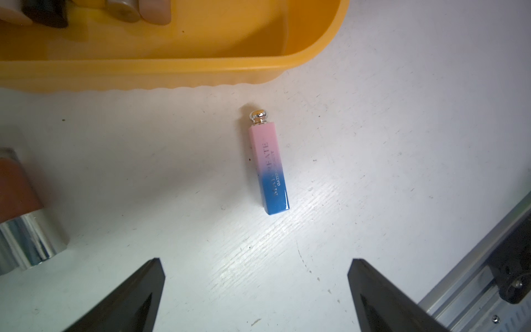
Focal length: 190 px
The pink-to-blue lipstick measures 2.0 centimetres across.
The orange-yellow storage box appears at a camera distance of 9.0 centimetres.
The distance from the camera to the pink-to-blue lipstick comes out to 14.9 centimetres.
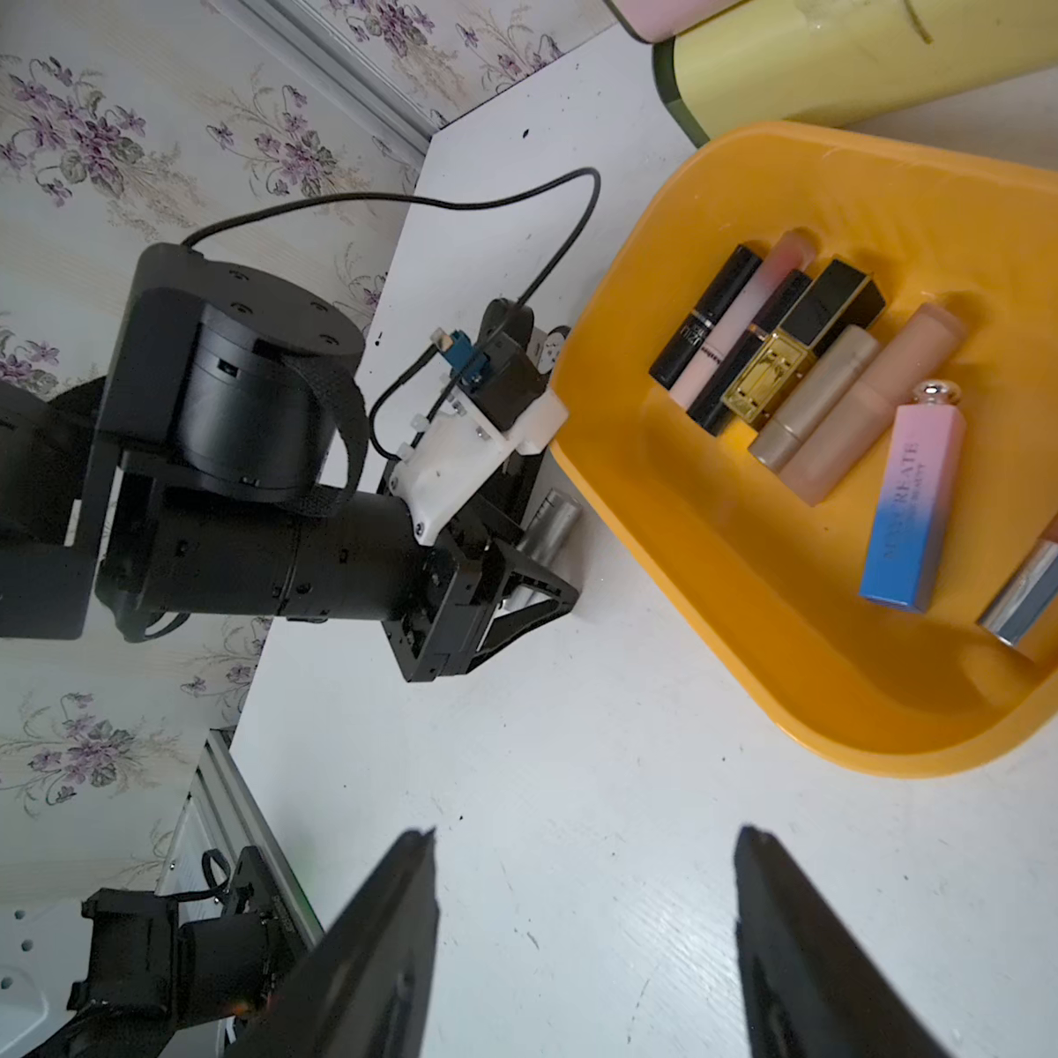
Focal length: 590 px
The pink-and-blue tube appears at a camera distance of 21.3 centimetres.
The distance from the camera to the silver cap comes out to 18.2 centimetres.
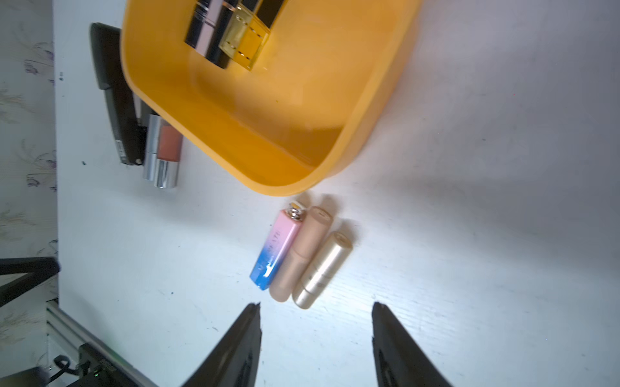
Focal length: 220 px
The trio appears at a camera distance of 17.6 centimetres.
